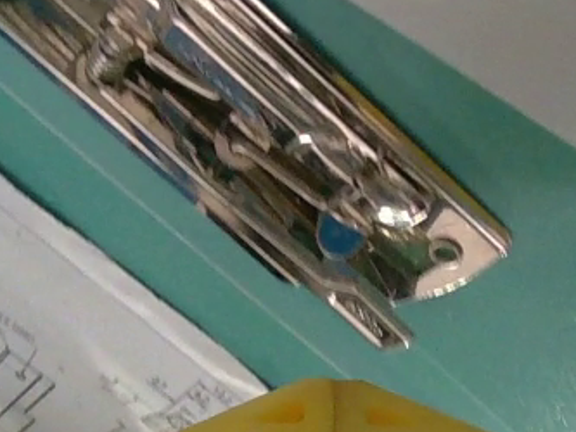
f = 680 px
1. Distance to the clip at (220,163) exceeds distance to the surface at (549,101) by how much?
Roughly 2.8 cm.
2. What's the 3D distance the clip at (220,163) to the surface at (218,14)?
Roughly 2.7 cm.
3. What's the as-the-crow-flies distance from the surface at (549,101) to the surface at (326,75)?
Roughly 3.2 cm.
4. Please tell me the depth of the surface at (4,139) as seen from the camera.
Roughly 14.1 cm.
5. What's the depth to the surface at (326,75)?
Roughly 10.0 cm.
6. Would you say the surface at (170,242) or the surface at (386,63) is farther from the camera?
The surface at (170,242).
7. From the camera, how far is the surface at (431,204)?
Roughly 10.6 cm.
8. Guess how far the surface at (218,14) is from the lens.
Roughly 10.0 cm.
